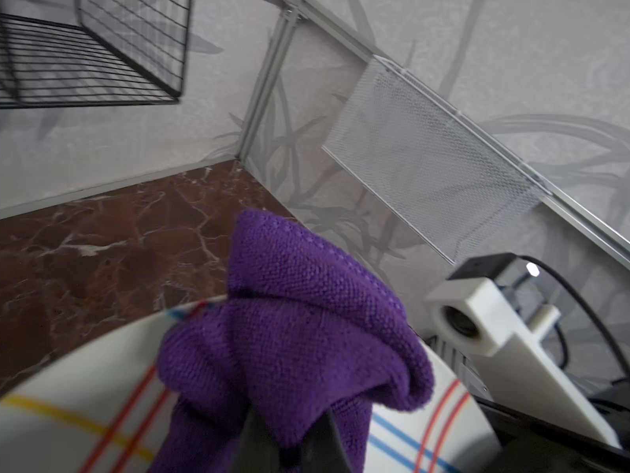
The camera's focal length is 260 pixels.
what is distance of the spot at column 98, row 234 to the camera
approx. 404 millimetres
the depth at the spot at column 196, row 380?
approx. 74 millimetres
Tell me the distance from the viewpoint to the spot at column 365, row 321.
approx. 79 millimetres
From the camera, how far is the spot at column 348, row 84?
approx. 607 millimetres
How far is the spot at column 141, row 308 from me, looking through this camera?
approx. 375 millimetres
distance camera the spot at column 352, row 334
approx. 76 millimetres
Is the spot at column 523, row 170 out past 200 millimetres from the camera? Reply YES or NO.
YES
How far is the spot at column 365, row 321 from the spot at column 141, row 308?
approx. 413 millimetres
